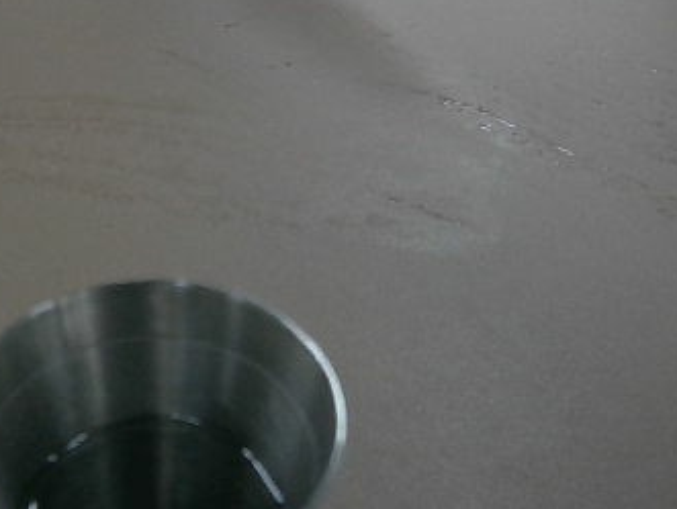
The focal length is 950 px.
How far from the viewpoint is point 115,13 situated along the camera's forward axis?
0.480 meters

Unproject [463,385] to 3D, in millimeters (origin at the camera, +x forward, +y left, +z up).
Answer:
(284, -36, -38)

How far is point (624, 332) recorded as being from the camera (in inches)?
12.15

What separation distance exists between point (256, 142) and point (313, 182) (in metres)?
0.037

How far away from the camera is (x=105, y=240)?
1.070ft

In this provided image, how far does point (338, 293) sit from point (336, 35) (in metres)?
0.198

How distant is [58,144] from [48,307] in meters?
0.268

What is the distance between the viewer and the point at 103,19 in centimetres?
47.2

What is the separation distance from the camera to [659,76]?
0.455m

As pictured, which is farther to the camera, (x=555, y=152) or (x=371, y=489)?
(x=555, y=152)

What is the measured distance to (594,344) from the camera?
0.302 m

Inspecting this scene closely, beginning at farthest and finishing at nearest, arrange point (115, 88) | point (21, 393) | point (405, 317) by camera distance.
point (115, 88)
point (405, 317)
point (21, 393)

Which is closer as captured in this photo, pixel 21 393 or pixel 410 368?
pixel 21 393

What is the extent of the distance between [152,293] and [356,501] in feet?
0.450

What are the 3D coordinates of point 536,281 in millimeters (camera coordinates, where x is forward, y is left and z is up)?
(325, -65, -9)

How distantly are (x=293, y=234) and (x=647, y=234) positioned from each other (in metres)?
0.125

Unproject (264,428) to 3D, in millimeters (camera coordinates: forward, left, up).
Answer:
(126, 10, -23)

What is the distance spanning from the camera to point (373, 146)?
0.388 m

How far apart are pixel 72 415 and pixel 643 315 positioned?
0.230 meters

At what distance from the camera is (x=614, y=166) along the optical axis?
0.387m

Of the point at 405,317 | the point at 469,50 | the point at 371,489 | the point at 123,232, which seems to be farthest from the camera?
the point at 469,50

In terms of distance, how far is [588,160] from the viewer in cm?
39.0

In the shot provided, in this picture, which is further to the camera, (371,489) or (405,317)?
(405,317)
